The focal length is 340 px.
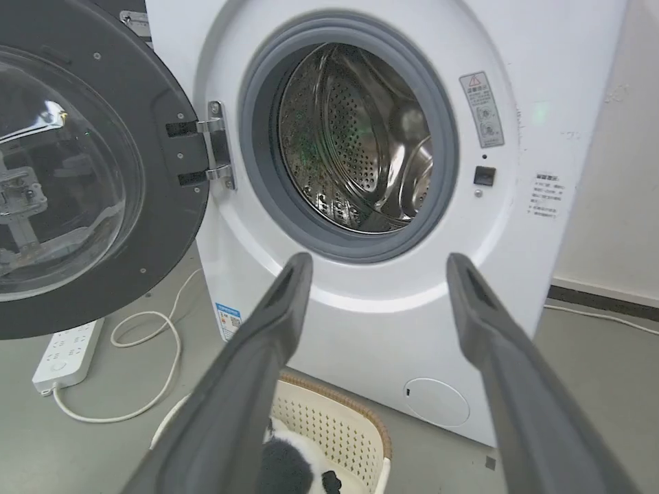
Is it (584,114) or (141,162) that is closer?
(584,114)

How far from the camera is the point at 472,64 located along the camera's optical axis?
13.02 inches

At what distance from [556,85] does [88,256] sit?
563 millimetres

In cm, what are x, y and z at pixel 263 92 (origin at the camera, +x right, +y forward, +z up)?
(-9.4, 49.3, 22.1)

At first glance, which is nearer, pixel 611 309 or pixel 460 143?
pixel 460 143

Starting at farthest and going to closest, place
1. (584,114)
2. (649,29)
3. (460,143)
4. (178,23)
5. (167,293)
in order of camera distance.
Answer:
1. (167,293)
2. (649,29)
3. (178,23)
4. (460,143)
5. (584,114)

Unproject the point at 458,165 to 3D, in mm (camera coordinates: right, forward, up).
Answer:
(154, 387, 98)

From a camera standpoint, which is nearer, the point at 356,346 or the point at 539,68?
the point at 539,68

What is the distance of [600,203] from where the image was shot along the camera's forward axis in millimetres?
728

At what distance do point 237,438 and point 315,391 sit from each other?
497 millimetres

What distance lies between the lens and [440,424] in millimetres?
571

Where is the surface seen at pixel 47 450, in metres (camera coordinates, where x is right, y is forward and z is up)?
(-0.500, 0.631, -0.362)

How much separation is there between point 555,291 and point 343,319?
0.683 meters

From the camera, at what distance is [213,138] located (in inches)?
21.40

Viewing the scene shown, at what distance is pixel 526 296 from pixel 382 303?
0.694 feet

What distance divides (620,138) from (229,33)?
0.802 metres

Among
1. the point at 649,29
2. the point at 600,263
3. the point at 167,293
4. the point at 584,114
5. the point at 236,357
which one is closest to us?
the point at 236,357

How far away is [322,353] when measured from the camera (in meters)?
0.638

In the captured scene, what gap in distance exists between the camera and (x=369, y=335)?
0.555 m

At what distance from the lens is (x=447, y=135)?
0.374 m

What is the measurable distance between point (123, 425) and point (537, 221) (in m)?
0.779

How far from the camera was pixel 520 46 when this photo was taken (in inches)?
11.40

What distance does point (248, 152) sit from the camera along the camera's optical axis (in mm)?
542
